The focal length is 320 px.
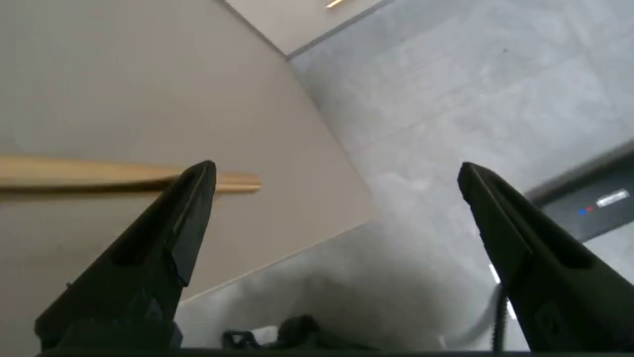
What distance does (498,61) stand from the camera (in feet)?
2.070

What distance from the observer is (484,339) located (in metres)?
0.619

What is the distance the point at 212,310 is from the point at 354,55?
737mm

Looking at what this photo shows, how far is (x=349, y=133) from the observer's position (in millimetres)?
742

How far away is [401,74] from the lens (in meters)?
0.703

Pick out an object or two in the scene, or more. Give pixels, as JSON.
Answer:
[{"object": "brass handle", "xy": [99, 176]}]

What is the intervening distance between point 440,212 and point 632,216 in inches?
11.59

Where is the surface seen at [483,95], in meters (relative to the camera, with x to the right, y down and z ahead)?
(0.335, -0.162, 0.639)

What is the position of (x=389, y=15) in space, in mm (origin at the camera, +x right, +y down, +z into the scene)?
(167, -362, 721)

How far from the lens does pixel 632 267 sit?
0.542m

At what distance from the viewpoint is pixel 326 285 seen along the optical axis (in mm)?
743

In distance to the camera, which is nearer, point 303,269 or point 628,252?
point 628,252

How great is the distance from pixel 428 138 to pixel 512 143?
0.154m

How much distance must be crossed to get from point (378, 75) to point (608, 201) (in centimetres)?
47.5

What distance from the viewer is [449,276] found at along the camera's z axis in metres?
0.648

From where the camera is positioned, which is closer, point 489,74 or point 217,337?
point 489,74

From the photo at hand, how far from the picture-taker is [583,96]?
57.4 cm
